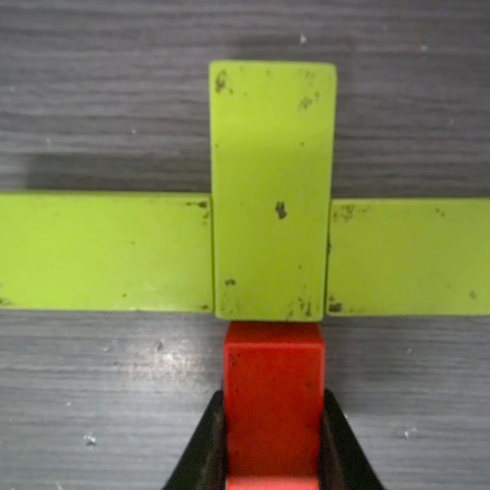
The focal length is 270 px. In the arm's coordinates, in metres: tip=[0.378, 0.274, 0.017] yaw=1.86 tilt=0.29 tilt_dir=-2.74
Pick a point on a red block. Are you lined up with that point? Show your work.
Red block: at (274, 373)
Spot straight below the gripper: (277, 403)
Offset right in the image ≈ -0.001 m
Offset up in the image ≈ 0.021 m
Image right, in the arm's axes = (cos(yaw), sin(yaw)) = (cos(1.86), sin(1.86)) = (-0.285, 0.958)
Image up, in the arm's axes = (-sin(yaw), cos(yaw)) = (-0.958, -0.285)
Move = offset right × image right + offset up × image up = -0.001 × (-0.285, 0.958) + 0.021 × (-0.958, -0.285) = (-0.020, -0.007) m
Goal = tip + move = (0.378, 0.274) + (-0.020, -0.007) = (0.358, 0.267) m
Distance to move = √((-0.020)² + (-0.007)²) = 0.021 m
Lined up (within 0.02 m)? 0.021 ≥ 0.02, so no
